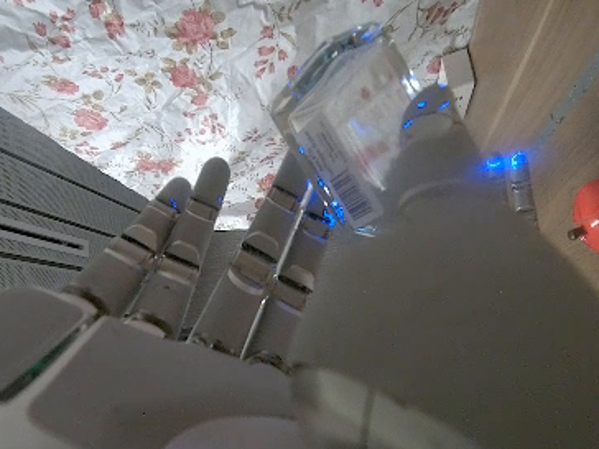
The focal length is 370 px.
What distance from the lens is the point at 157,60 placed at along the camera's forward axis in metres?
0.58

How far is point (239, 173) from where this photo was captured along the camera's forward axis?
3.055 ft

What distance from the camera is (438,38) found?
0.74 m

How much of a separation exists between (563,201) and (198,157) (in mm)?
662

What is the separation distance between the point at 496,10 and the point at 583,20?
231 mm

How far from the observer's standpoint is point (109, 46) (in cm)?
53.5

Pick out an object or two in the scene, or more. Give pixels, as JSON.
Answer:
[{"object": "shaker", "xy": [356, 112]}]

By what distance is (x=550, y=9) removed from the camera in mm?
471

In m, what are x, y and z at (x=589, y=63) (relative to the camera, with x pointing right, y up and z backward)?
(0.266, 0.137, -0.415)

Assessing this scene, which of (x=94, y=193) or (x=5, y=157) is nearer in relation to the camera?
(x=5, y=157)

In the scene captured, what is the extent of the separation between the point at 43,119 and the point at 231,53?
403 millimetres

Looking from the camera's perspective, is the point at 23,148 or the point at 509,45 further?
the point at 23,148

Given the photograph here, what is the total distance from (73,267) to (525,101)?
1719mm

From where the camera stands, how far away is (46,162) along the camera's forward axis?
1.54m

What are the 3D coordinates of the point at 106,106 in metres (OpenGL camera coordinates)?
(-0.371, 0.210, -0.662)

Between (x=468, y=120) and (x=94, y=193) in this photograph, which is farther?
(x=94, y=193)

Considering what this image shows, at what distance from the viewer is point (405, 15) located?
0.63 meters

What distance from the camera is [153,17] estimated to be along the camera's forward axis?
20.28 inches
